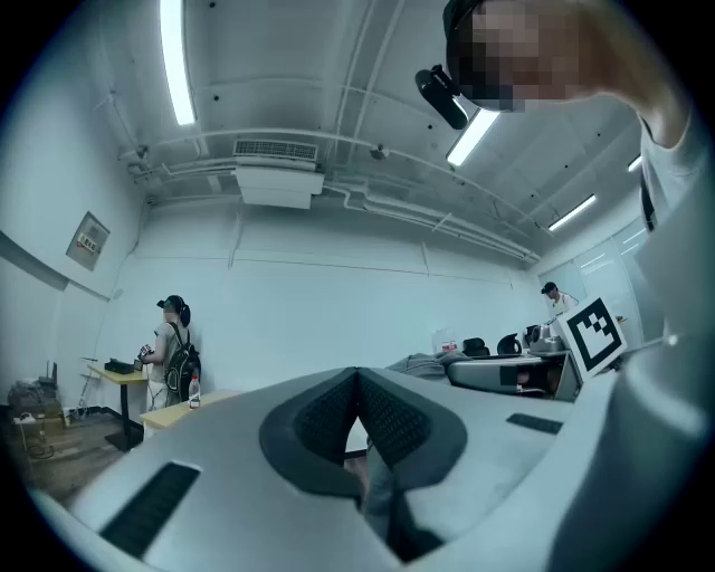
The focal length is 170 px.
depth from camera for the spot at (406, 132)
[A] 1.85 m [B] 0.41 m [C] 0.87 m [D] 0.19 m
A

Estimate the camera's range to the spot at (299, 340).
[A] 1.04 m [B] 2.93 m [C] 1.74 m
C

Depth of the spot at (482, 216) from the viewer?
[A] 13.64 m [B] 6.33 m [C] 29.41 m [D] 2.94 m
D

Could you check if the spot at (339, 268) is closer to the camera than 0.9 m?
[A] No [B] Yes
A

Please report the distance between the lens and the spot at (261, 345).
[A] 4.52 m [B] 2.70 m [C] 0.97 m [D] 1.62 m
D

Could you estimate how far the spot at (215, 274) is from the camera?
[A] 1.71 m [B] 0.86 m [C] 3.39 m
A

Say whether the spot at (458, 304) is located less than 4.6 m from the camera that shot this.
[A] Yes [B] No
A

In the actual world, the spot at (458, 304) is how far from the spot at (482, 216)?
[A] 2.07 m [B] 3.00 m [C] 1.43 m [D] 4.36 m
A

